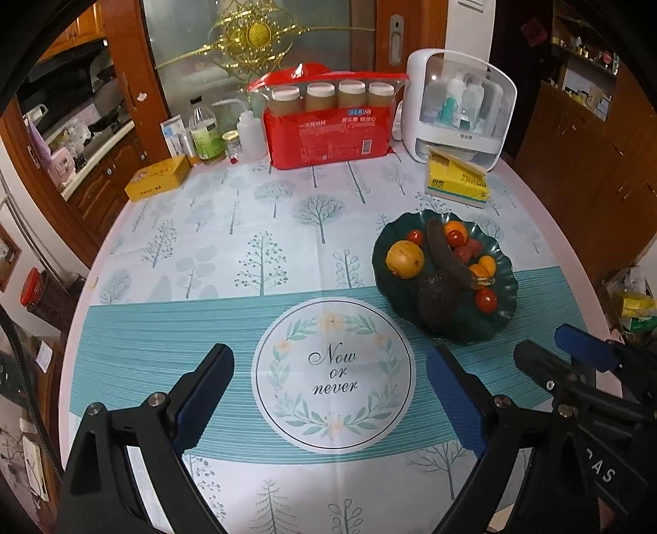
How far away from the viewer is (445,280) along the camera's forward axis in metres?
0.288

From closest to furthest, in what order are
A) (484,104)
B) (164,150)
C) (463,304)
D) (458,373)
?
(458,373) < (463,304) < (484,104) < (164,150)

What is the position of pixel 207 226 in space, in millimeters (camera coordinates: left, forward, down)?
(229, 438, -98)

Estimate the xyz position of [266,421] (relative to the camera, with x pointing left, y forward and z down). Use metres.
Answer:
(0.071, 0.257, 0.167)

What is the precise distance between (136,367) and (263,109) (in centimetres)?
51.0

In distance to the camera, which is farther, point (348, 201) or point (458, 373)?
point (348, 201)

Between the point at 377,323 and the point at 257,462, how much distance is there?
0.233 metres

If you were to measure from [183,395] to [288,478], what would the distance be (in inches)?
9.32

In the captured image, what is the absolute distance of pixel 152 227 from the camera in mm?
454

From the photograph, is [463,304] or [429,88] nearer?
[463,304]

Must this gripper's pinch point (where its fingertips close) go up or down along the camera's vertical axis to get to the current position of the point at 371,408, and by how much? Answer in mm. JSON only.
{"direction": "down", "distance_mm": 117}

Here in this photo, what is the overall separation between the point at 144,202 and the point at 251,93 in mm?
398

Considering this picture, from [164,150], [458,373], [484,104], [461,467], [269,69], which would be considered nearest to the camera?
[458,373]

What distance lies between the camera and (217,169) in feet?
1.844

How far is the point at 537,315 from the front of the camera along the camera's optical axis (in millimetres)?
310

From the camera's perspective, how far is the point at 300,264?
38.0cm

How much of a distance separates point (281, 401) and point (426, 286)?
0.223 m

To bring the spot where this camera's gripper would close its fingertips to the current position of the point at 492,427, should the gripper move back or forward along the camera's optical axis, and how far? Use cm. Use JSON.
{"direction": "back", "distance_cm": 7.5}

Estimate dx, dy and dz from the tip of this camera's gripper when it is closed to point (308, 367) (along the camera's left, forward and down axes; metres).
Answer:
(0.022, 0.164, 0.074)

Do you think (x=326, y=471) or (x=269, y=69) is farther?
(x=269, y=69)

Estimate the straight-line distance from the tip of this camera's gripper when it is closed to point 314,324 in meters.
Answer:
0.198

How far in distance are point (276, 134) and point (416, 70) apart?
0.331 metres

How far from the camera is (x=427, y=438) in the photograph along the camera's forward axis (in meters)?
0.236

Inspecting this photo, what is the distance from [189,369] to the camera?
0.289m

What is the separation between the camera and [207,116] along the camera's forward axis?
0.484 metres

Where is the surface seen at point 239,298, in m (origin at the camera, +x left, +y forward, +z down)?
(0.128, 0.351, 0.028)

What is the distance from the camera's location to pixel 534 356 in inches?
3.91
